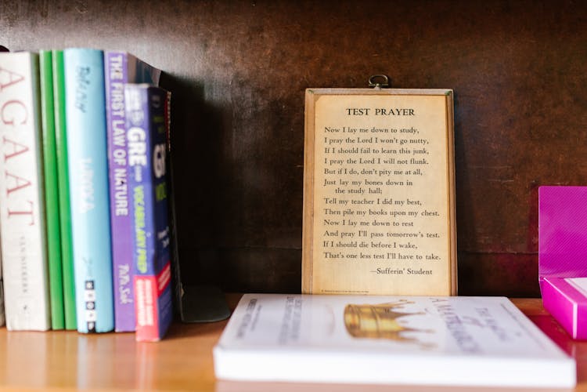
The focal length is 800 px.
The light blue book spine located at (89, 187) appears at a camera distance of 59.6 cm.
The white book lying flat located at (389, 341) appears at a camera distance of 55.9 cm.
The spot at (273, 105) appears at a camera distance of 70.6 cm.
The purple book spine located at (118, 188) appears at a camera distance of 59.5 cm.
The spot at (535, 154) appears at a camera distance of 69.4 cm.
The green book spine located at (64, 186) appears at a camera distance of 60.4 cm.
